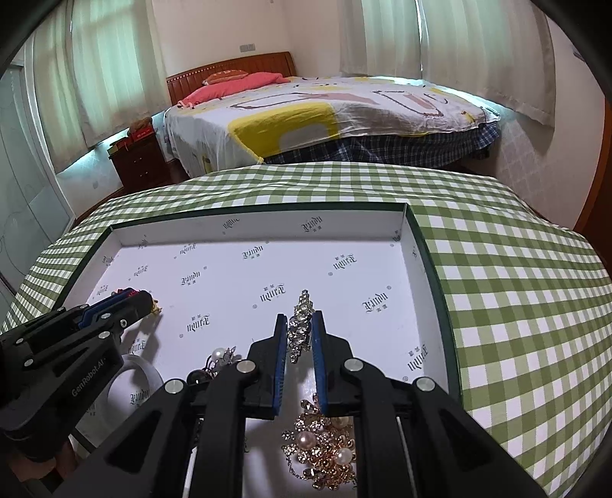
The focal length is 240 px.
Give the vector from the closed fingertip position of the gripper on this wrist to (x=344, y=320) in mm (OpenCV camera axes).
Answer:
(29, 0, 16)

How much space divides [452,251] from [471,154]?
1091mm

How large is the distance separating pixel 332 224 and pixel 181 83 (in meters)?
2.452

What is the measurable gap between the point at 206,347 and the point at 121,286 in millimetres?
137

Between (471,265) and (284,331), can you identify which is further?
(471,265)

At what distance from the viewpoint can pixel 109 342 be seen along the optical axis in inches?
3.16

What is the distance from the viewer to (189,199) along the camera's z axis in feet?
0.993

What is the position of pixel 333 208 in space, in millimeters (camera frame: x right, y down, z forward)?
(29, -43, 181)

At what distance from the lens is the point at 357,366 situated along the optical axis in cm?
7.2

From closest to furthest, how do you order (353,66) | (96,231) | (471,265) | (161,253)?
(471,265)
(161,253)
(96,231)
(353,66)

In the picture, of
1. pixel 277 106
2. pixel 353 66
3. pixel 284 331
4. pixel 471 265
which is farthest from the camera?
pixel 353 66

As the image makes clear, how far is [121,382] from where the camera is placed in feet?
0.403

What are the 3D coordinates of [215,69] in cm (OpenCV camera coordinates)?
(-82.6, -194.4, 163.2)

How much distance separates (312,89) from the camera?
2.287 ft

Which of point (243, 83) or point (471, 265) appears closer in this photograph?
point (471, 265)

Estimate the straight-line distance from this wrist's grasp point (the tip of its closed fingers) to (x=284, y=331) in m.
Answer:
0.029

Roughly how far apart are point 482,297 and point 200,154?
2.300ft

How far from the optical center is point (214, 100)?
1.325 metres

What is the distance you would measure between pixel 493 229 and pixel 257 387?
261 mm

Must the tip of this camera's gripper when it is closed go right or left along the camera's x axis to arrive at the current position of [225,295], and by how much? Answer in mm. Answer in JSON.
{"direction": "left", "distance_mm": 56}

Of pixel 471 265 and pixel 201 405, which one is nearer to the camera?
pixel 201 405

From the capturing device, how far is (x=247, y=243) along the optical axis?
209mm

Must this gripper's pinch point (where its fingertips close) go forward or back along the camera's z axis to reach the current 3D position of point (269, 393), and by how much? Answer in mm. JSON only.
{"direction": "back", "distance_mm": 63}

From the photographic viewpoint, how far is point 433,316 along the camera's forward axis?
115 millimetres

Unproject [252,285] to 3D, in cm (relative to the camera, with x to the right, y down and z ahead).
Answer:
(-3.4, 1.7, 17.5)

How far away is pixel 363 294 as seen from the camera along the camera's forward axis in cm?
15.7

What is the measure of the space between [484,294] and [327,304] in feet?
0.422
